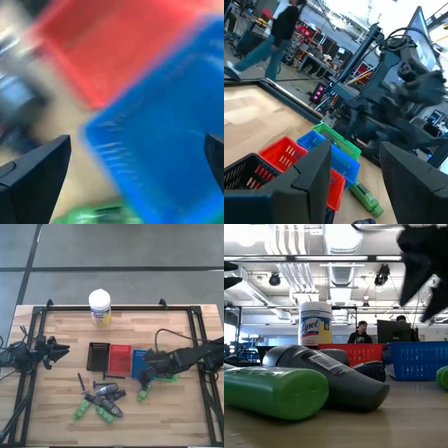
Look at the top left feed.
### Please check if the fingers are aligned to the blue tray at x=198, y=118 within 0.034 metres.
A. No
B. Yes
A

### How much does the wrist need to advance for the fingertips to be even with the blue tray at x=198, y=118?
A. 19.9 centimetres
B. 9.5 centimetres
B

